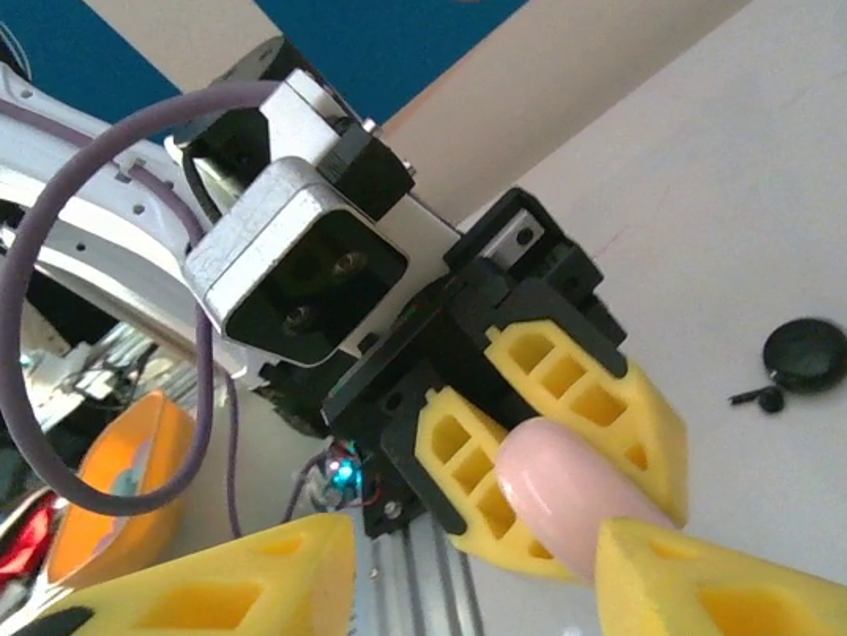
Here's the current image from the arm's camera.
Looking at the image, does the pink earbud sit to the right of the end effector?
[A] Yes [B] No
[A] Yes

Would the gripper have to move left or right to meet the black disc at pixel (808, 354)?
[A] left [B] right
[B] right

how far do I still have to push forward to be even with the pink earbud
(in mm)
27mm.

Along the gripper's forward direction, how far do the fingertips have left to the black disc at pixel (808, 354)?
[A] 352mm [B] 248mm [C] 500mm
[B] 248mm

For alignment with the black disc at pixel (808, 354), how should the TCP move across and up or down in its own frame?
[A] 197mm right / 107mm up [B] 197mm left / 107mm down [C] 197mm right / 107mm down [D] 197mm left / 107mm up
[C] 197mm right / 107mm down

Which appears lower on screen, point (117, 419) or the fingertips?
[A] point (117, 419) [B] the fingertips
[B] the fingertips

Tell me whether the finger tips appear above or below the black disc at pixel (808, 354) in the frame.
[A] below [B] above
[A] below

